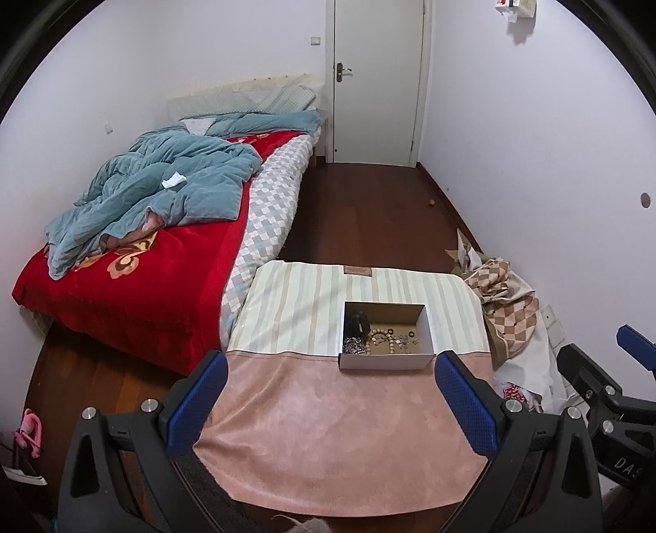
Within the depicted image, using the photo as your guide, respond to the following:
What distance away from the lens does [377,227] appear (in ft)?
5.23

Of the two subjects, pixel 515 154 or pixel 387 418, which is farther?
pixel 515 154

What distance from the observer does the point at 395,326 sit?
0.55 metres

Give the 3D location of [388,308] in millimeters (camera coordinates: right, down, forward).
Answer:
(122, 65, 516)

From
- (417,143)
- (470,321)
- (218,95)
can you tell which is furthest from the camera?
(417,143)

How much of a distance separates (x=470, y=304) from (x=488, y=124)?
1.21 meters

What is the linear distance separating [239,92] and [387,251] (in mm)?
1933

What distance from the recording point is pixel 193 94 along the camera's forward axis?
167.7 cm

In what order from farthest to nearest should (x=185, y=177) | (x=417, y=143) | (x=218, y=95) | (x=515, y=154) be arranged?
(x=417, y=143) > (x=218, y=95) > (x=515, y=154) > (x=185, y=177)

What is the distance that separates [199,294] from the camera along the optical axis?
533 millimetres

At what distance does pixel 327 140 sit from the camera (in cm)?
220.6

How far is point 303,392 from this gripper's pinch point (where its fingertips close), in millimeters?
363

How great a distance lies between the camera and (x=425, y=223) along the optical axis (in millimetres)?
1650

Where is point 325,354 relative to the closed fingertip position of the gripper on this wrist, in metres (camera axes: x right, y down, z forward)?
(-0.010, 0.121, 0.369)

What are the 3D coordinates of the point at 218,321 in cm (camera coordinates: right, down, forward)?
(-25.6, 10.0, 53.2)

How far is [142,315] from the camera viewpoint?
532mm

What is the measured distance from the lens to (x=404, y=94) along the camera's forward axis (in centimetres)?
180.7

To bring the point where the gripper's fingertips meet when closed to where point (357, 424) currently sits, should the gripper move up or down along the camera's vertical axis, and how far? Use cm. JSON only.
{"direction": "down", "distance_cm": 23.1}

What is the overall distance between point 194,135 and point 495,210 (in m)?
1.64

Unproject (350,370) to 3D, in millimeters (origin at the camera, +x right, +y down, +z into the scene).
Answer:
(41, 184, 474)

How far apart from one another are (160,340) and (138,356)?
233 millimetres

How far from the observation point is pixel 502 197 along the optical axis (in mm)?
1064

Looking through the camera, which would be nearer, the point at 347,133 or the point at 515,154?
the point at 515,154

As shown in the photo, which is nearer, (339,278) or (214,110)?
(339,278)

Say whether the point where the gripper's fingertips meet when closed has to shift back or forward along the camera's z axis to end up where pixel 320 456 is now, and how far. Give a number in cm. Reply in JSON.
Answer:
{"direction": "forward", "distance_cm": 22.4}

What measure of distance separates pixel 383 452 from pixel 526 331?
755 millimetres

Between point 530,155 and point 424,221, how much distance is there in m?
0.94
